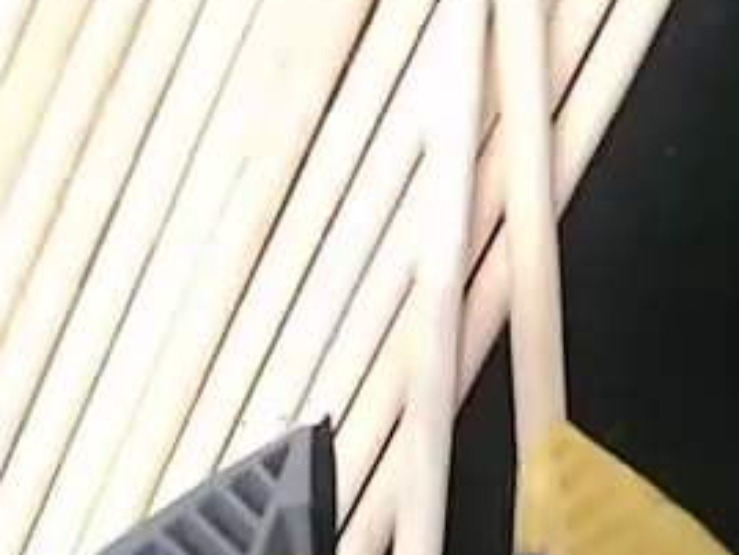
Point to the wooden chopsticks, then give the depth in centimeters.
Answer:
(37, 97), 14.1 centimeters

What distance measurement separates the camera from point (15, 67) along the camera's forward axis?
0.459 feet

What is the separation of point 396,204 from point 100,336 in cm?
3.7

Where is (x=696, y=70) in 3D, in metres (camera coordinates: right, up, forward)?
(0.037, 0.023, 0.140)

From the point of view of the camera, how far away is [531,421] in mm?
143

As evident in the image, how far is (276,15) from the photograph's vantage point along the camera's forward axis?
13.9cm

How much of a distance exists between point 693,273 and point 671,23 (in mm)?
29

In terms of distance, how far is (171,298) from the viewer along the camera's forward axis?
0.143m

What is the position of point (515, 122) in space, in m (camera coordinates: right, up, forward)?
(0.016, 0.017, 0.139)

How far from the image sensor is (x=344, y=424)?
0.145m

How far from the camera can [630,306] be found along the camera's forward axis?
5.67 inches

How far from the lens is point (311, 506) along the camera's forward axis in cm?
12.1

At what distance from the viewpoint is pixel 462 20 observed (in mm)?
139

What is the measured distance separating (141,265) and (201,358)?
0.042ft

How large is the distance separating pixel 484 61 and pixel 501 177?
0.013 meters
